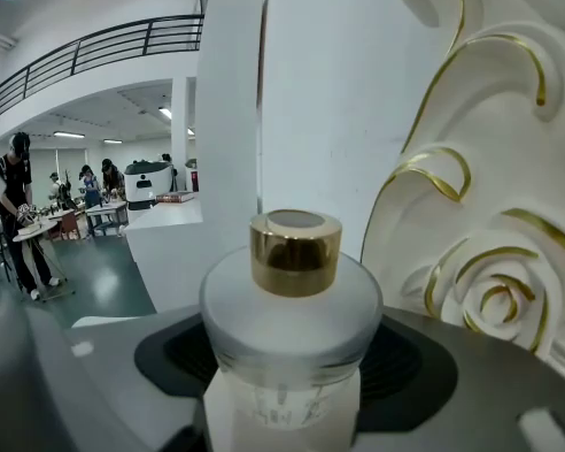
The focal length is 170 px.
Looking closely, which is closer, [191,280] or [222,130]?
[222,130]

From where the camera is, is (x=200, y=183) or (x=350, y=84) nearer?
(x=350, y=84)

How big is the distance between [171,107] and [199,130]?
2657 millimetres

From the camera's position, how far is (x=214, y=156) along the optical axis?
0.69m

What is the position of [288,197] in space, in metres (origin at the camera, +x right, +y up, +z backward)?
(0.016, 0.076, -0.456)

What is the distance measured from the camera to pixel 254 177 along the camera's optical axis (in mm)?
771

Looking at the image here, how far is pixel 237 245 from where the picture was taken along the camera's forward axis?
85.0 centimetres

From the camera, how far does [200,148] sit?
2.152ft

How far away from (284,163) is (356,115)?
0.29 meters

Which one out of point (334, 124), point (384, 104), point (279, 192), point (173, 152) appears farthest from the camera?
point (173, 152)

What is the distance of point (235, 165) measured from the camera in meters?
0.73

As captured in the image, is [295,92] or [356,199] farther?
[295,92]

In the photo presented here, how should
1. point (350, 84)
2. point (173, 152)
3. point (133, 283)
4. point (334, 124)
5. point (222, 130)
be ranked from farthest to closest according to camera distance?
point (173, 152)
point (133, 283)
point (222, 130)
point (334, 124)
point (350, 84)

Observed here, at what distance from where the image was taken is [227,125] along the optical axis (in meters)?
0.66

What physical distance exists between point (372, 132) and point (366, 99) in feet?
0.14

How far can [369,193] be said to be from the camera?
0.606ft

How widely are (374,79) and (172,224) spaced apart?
835 millimetres

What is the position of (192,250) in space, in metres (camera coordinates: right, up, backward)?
(-0.433, -0.116, -0.784)

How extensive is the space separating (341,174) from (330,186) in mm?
36

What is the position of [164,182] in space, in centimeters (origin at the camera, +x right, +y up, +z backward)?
(-146.5, 53.5, -190.9)

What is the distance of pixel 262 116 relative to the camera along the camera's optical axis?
68.0cm

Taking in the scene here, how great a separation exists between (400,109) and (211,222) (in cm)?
78.7

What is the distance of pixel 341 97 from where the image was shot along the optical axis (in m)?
0.20
